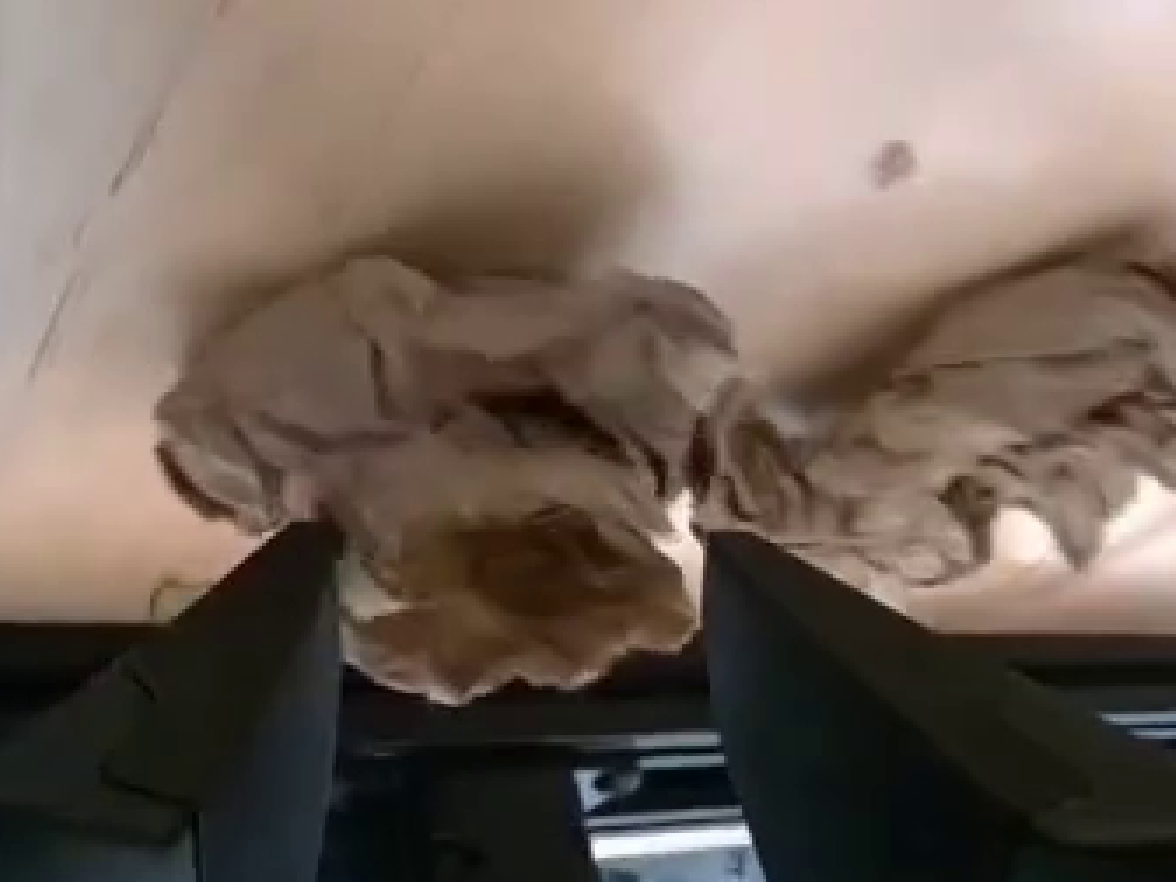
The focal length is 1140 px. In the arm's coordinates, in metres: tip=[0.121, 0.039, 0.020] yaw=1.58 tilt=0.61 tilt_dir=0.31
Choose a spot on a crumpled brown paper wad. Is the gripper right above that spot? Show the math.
Crumpled brown paper wad: at (488, 470)
Where the gripper would land: (534, 550)
Gap right in the image ≈ -0.003 m
Gap up in the image ≈ 0.006 m
Image right, in the arm's axes = (cos(yaw), sin(yaw)) = (cos(1.58), sin(1.58)) = (-0.009, 1.000)
Image up, in the arm's axes = (-sin(yaw), cos(yaw)) = (-1.000, -0.009)
Move = gap right * image right + gap up * image up = -0.003 * (-0.009, 1.000) + 0.006 * (-1.000, -0.009) = (-0.006, -0.003) m
Goal = tip + move = (0.121, 0.039) + (-0.006, -0.003) = (0.115, 0.036) m
Length of the move = sqrt((-0.006)^2 + (-0.003)^2) = 0.007 m
Lined up (within 0.02 m)? 0.007 < 0.02, so yes
